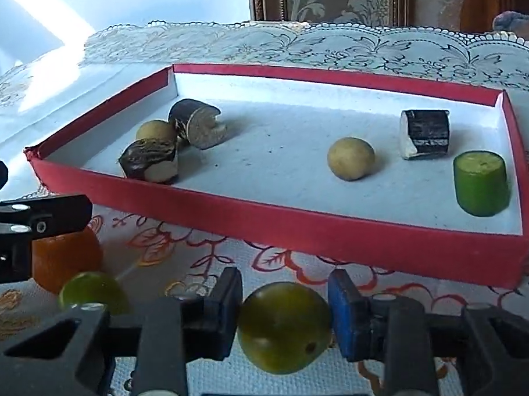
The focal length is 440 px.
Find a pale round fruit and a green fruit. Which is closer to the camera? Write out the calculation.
Pale round fruit: pixel (350, 157), depth ≈ 26.2 cm
Green fruit: pixel (283, 319), depth ≈ 11.9 cm
Depths: 11.9 < 26.2
Closer: green fruit
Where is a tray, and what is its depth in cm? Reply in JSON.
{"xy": [267, 185], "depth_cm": 28.0}
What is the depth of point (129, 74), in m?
0.502
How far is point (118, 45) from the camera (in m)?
0.656
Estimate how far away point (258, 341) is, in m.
0.119
